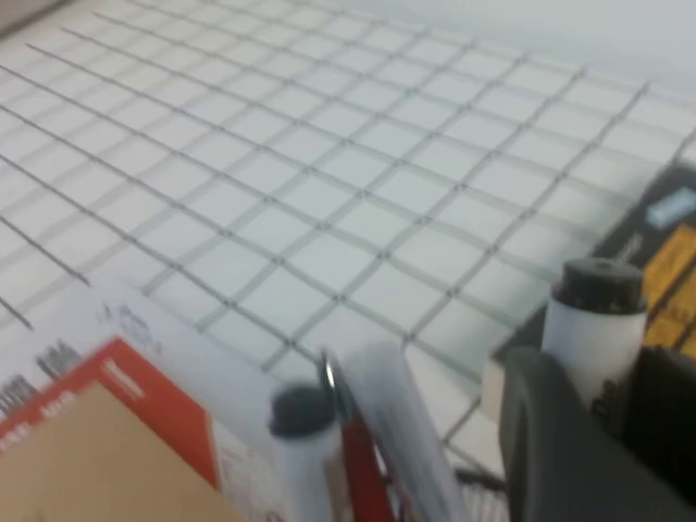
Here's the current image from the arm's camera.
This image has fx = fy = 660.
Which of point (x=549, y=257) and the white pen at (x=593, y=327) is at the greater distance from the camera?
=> point (x=549, y=257)
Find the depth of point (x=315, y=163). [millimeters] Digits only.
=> 446
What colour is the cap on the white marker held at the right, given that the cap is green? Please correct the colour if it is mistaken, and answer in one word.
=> Black
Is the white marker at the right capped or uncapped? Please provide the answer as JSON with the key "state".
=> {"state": "capped"}
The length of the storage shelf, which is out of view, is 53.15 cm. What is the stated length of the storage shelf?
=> 53.15 cm
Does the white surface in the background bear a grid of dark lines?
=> Yes, the white surface is marked with a grid of dark lines.
